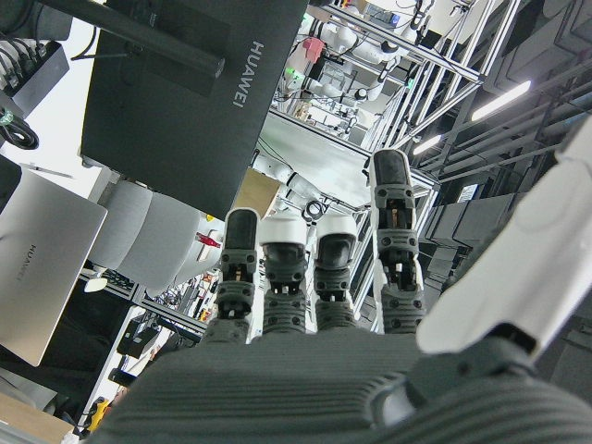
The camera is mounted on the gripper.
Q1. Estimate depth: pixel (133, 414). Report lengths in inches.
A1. 3.6 in.

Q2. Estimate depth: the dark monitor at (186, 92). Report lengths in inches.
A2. 28.9 in.

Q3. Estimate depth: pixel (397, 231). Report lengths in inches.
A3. 7.1 in.

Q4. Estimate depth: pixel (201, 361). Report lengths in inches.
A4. 4.0 in.

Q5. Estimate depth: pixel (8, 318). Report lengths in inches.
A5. 31.3 in.

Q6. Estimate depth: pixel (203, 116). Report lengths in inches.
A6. 29.3 in.

